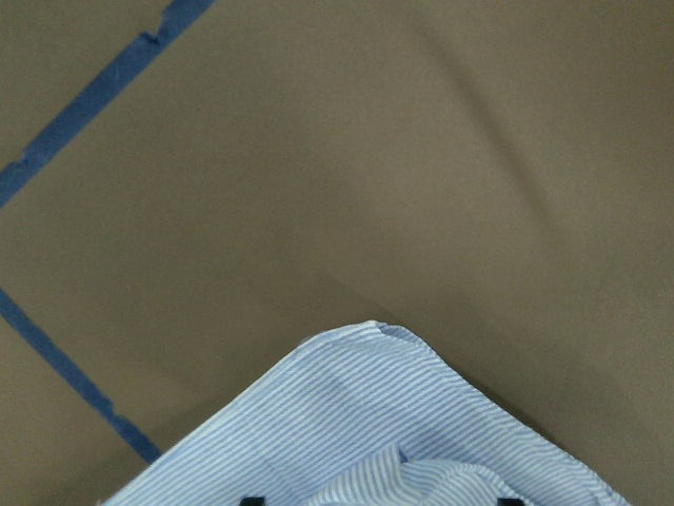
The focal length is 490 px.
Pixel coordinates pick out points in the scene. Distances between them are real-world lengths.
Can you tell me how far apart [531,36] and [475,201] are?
0.063 m

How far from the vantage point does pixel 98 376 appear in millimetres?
217

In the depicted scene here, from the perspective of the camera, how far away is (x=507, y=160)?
7.40 inches

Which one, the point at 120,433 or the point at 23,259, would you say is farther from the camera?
the point at 120,433

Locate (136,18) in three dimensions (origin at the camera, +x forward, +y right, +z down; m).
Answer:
(0.178, -0.074, -0.086)

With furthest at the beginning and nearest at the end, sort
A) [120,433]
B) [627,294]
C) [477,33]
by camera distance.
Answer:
[120,433] > [627,294] > [477,33]

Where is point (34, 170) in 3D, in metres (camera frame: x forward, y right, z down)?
(0.194, -0.122, -0.032)

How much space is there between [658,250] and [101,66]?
229 millimetres

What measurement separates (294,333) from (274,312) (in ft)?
0.042

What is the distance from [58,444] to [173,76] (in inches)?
6.90

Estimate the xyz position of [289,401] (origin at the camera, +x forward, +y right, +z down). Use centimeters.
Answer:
(20.5, -2.1, 6.3)

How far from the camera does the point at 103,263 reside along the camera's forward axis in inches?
8.01

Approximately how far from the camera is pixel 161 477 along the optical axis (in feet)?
0.702

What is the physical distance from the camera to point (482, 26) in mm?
176

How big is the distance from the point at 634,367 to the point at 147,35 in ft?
0.780

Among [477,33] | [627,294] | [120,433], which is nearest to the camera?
[477,33]

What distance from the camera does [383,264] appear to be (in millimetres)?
200

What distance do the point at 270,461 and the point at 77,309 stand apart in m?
0.105

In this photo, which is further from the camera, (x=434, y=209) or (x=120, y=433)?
(x=120, y=433)

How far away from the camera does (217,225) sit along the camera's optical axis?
0.652 feet

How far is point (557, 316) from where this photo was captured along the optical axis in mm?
203

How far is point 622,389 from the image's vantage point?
0.691 feet
